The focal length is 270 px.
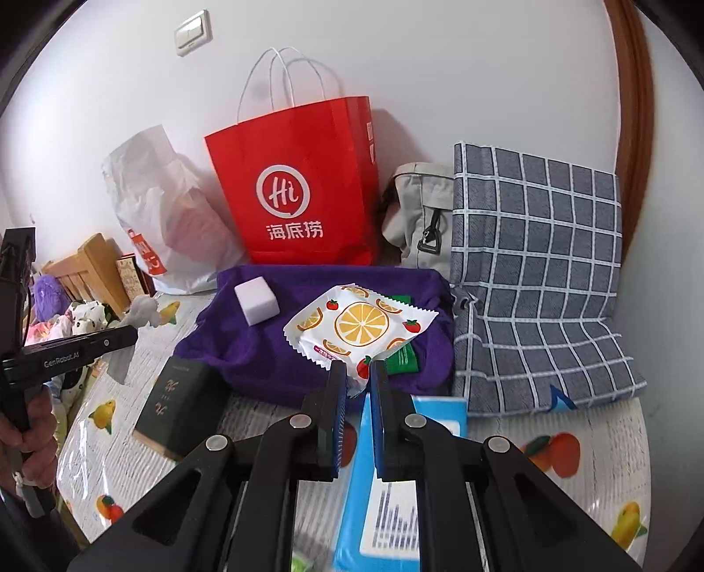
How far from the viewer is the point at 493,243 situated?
0.277m

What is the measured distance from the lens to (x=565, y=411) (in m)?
0.219

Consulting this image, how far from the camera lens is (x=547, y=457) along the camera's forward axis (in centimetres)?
19.0

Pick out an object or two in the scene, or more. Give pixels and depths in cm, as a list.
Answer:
- orange-print packet [359,326]: 13.3 cm
- purple cloth [264,348]: 34.0 cm
- green sachet [403,359]: 30.3 cm
- foam block [256,302]: 36.2 cm
- dark green box [181,405]: 22.5 cm

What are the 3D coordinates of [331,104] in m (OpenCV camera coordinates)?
(-0.033, -0.237, 0.265)

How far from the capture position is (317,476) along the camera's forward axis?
0.206ft

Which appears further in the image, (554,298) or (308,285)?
(308,285)

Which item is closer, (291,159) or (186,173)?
(291,159)

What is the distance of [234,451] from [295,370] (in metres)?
0.259

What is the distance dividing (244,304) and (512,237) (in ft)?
1.180

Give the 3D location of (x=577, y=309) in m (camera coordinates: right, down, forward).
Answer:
(0.300, 0.014, 0.282)

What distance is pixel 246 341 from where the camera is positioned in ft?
1.138

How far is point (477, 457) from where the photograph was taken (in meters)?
0.061

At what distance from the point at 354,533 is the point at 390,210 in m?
0.407

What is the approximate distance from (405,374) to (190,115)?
612mm

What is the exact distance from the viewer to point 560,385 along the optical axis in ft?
0.719

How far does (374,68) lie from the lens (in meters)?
0.308

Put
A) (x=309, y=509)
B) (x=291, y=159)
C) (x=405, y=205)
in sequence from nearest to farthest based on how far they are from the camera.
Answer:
(x=309, y=509)
(x=291, y=159)
(x=405, y=205)
